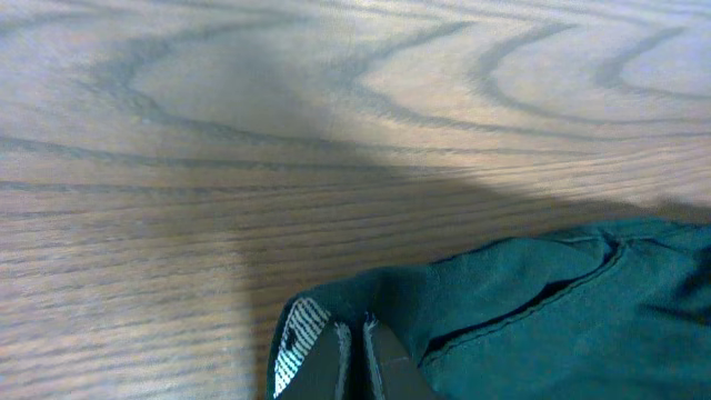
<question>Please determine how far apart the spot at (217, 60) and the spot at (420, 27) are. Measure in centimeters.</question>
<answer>12.2 centimeters</answer>
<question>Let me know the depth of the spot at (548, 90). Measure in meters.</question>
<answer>0.239 meters</answer>
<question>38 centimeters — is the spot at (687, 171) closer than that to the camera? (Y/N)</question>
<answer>Y</answer>
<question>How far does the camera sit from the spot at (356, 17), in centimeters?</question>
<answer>21.1 centimeters</answer>
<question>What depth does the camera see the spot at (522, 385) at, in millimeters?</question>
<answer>187 millimeters</answer>
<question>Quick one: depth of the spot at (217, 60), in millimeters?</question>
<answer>184 millimeters</answer>
